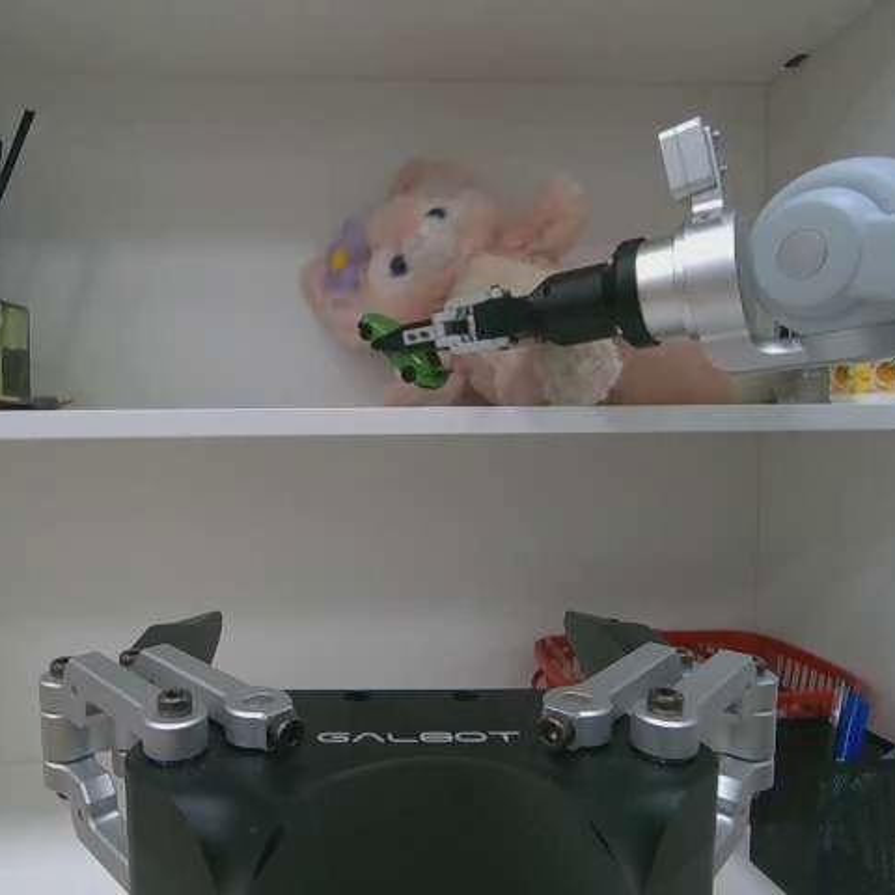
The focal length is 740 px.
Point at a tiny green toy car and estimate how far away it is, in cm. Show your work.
Location: (418, 364)
Edges: (368, 314), (441, 387)
Apparent size = √((441 − 368)² + (387 − 314)²) = 103 px
Actual size ≈ 7.8 cm
Depth = focal length × actual size ÷ apparent size = 740 × 7.8 ÷ 103 = 56.0 cm
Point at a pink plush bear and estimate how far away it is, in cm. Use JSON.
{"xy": [439, 243], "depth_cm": 64.4}
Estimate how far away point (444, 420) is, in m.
0.492
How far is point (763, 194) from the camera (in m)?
0.737
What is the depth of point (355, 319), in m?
0.690
